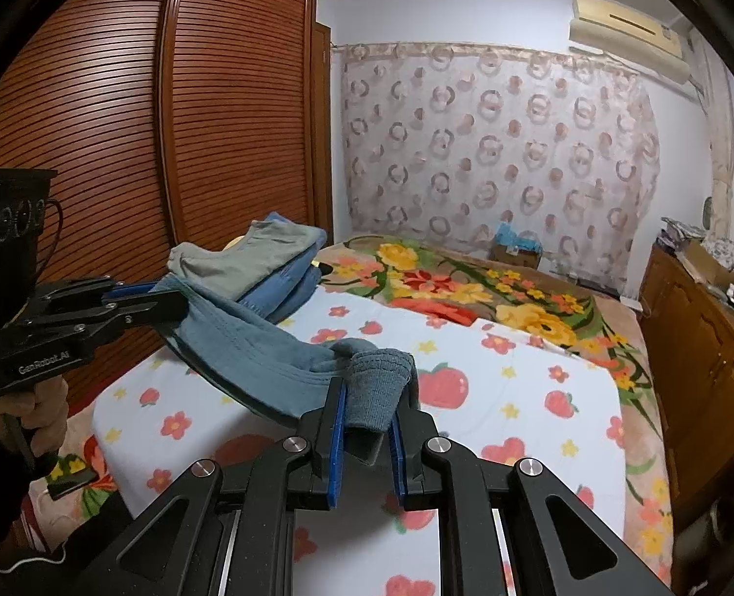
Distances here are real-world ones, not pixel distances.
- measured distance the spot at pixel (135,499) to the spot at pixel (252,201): 102.8 cm
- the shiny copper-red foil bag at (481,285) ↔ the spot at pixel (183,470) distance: not visible
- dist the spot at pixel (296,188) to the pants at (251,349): 120.6 cm
